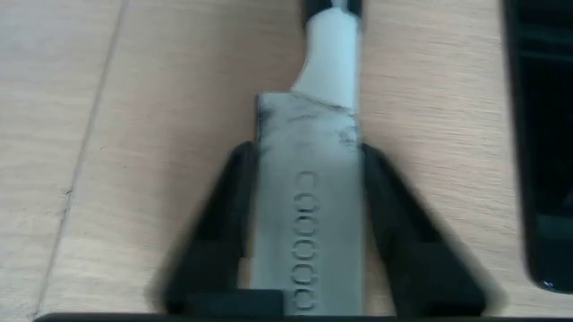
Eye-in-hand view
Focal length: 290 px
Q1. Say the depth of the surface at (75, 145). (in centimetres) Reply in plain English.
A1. Approximately 15.3 cm.

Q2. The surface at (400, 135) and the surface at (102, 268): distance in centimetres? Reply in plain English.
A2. approx 16.9 cm

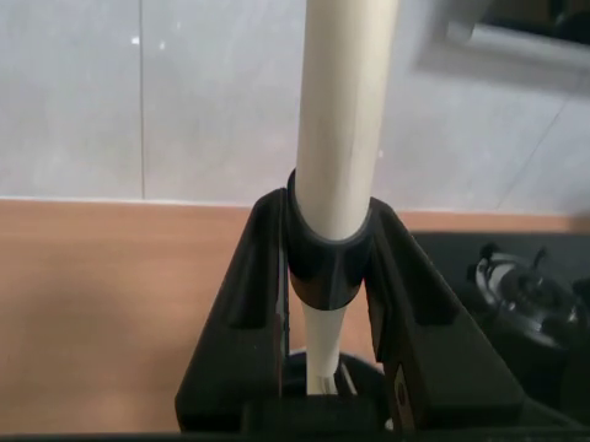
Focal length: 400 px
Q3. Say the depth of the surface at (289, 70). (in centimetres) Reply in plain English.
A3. Approximately 64.2 cm.

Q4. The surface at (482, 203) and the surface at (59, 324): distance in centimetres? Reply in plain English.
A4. approx 79.1 cm

